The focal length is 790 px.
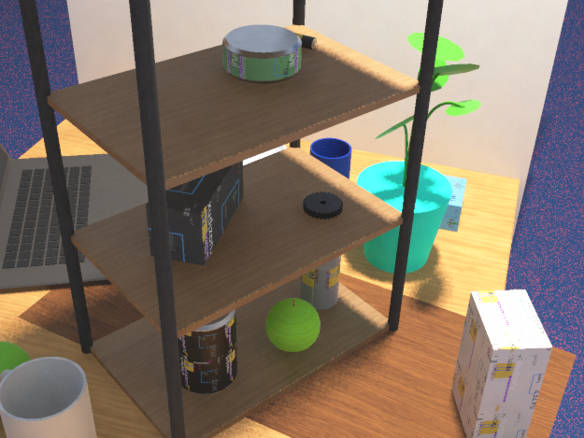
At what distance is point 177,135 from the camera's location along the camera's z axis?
739 millimetres

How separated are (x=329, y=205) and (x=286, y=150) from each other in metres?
0.153

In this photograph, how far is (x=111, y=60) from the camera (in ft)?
4.895

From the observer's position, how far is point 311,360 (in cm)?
98.6

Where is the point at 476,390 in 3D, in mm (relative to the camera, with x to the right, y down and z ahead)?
(203, 190, 862)

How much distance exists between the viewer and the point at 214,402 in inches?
36.51

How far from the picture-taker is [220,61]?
34.59 inches

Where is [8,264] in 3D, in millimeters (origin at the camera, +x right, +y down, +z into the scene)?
(-398, 64, 1121)

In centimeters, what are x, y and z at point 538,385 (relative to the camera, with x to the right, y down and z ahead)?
(26.5, 17.8, 83.6)

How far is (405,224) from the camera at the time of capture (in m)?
0.944

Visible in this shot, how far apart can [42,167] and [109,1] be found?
33.0 cm

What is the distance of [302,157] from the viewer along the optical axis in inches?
41.44

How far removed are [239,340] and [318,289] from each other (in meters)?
0.122

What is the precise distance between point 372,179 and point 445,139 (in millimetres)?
301

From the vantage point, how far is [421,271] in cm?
115.1

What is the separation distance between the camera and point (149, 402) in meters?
0.926
